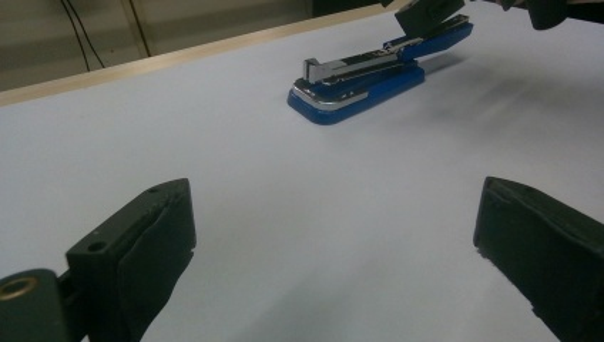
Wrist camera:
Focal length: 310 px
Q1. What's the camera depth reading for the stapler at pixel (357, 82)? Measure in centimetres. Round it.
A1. about 26 centimetres

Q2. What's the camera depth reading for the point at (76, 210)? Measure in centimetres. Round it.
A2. about 18 centimetres

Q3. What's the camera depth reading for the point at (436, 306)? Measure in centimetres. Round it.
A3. about 14 centimetres

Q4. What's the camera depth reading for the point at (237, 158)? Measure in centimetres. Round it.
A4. about 22 centimetres

